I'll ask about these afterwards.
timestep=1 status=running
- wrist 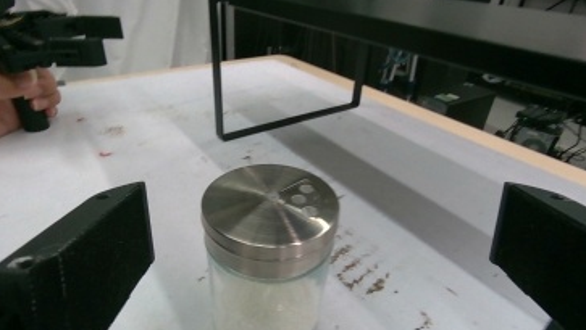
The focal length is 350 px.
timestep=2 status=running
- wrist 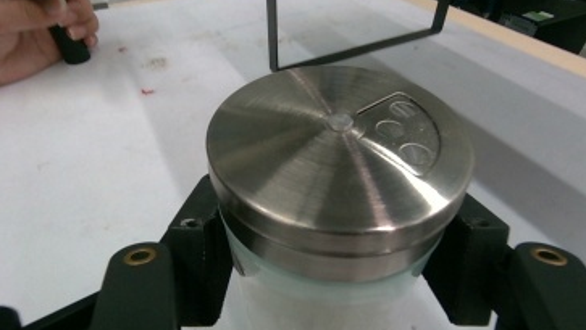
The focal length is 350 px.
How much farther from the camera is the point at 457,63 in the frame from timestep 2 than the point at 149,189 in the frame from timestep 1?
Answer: 51 mm
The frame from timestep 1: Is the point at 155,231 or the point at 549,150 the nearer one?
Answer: the point at 155,231
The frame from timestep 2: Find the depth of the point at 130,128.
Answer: 267 mm
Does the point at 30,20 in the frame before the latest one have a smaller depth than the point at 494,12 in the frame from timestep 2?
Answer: yes
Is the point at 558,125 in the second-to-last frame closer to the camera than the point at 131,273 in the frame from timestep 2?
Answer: no
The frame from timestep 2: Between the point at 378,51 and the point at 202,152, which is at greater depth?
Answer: the point at 378,51
